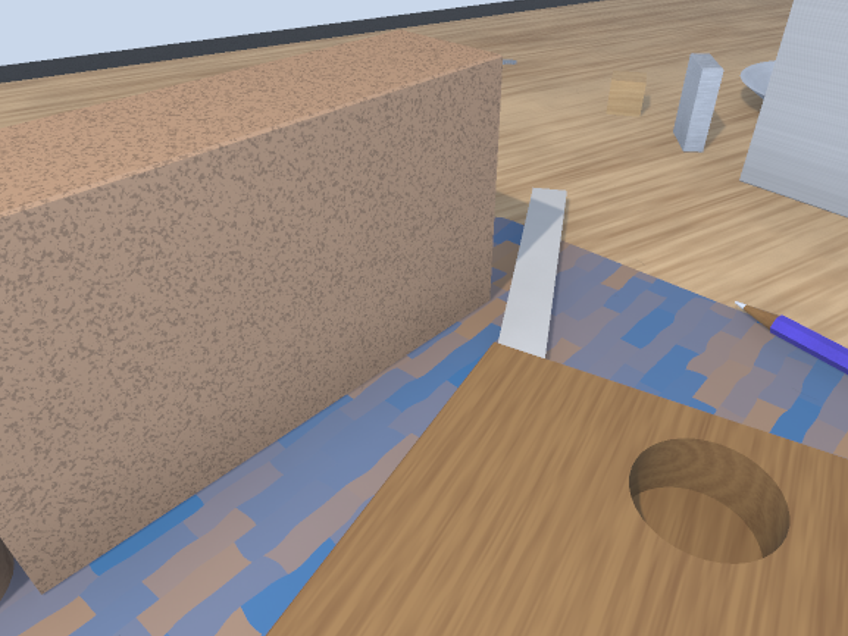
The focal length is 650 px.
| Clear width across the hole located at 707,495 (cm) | 3.6 cm |
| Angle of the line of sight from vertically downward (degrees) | 53° |
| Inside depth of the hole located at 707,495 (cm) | 1.9 cm |
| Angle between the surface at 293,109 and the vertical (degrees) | 90° |
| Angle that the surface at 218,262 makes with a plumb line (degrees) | 0° |
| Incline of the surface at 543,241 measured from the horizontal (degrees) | 0° |
